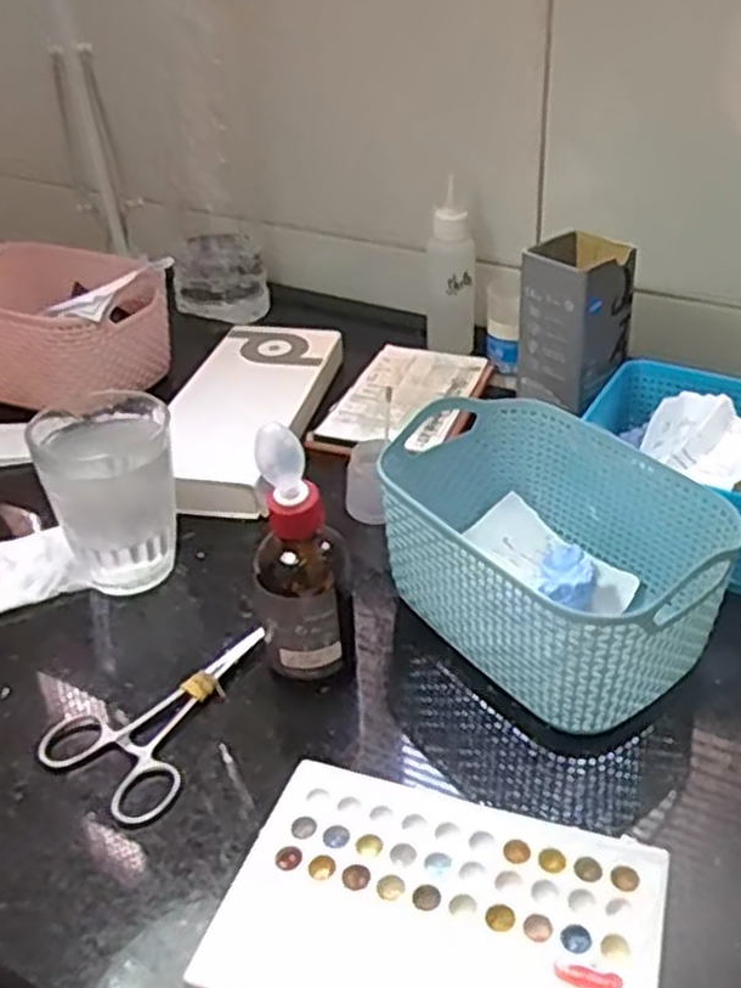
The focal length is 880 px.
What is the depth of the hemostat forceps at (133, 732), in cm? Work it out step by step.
Edge pixels: (37, 747), (264, 642)
Real span ≈ 11.3 cm
Span in the image = √((264 - 37)² + (747 - 642)²) = 250 px
Depth = focal length · real span / span in the image = 880 · 11.3 / 250 = 39.8 cm
